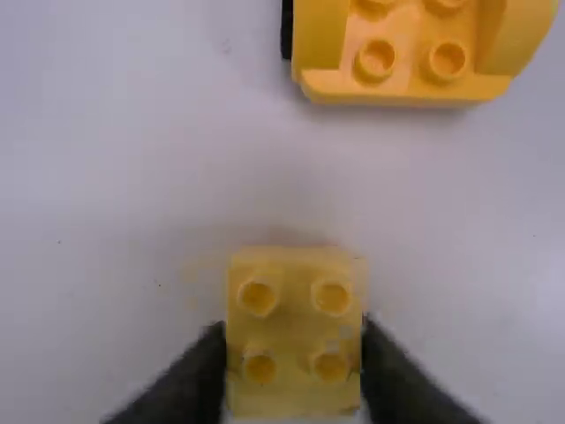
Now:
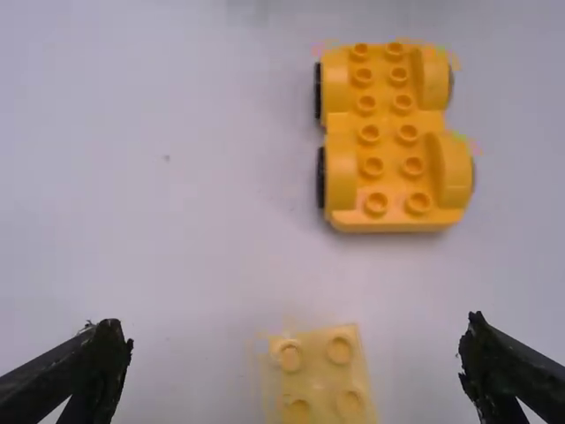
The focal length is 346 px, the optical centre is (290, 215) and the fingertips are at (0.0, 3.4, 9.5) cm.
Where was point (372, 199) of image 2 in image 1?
[369, 50]
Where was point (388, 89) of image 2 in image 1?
out of view
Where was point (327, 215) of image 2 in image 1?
[294, 73]
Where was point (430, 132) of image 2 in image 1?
out of view
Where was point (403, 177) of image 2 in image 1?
[427, 12]
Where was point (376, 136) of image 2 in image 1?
out of view
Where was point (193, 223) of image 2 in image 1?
[90, 78]
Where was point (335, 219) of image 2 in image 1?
[307, 83]
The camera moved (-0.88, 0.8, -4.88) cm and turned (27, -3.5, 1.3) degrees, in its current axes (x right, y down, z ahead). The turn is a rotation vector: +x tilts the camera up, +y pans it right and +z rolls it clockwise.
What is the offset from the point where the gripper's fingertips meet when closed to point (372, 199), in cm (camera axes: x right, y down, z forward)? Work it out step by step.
Match in image 1: (369, 50)
Lens distortion: small
With the camera's turn undone = (369, 50) rotated by (-27, 3.5, -1.3) degrees = (381, 221)
Parallax in y = 221 - 199 = 22 px
Pixels from centre = 221 - 215 = 6 px
Depth = (focal length * move down - pixels from centre * move ahead) / parallax = (346 * 0.8 - 6 * (-4.88)) / 22 = (276.8 - (-29.28)) / 22 = 306.08 / 22 = 13.9 cm
Right of the camera = (x - centre x) * depth / focal length = (372 - 290) * 13.9 / 346 = 3.3 cm
Down from the camera = (y - centre y) * depth / focal length = (199 - 215) * 13.9 / 346 = -0.6 cm
Offset = (right, down, depth) - fingertips = (3.3, -0.6, 13.9) - (0.0, 3.4, 9.5) = (3.3, -4.0, 4.4) cm
Would the fingertips close on that exact spot? no
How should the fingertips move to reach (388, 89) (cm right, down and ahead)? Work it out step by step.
Match in image 1: out of view, so can't triangulate
Estimated depth ≈ 15.8 cm
Right of the camera = (x - centre x) * depth / focal length = (388 - 290) * 15.8 / 346 = 4.5 cm
Down from the camera = (y - centre y) * depth / focal length = (89 - 215) * 15.8 / 346 = -5.8 cm
Offset = (right, down, depth) - fingertips = (4.5, -5.8, 15.8) - (0.0, 3.4, 9.5) = (4.5, -9.2, 6.3) cm
Would the fingertips close on that exact spot? no
